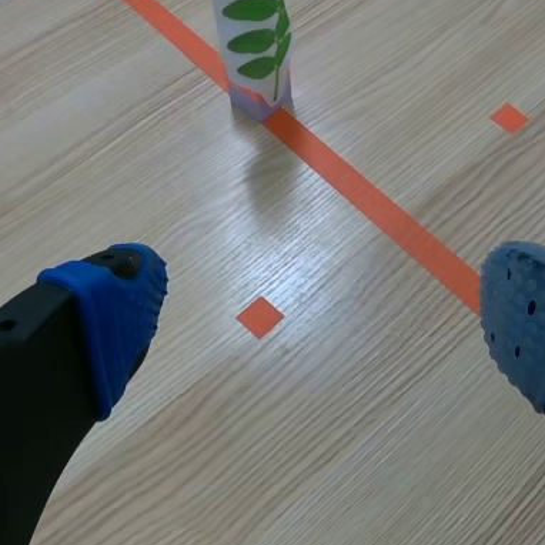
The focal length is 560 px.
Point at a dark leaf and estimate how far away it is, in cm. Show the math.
Location: (260, 69)
Edges: (243, 75), (275, 62)
Span in the image = sqrt((275 - 243)**2 + (75 - 62)**2) = 35 px
Real span ~ 2.2 cm
Depth = focal length * real span / span in the image = 560 * 2.2 / 35 = 35.2 cm
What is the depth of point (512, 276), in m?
0.113
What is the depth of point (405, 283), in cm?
32.8
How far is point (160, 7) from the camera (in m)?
0.467
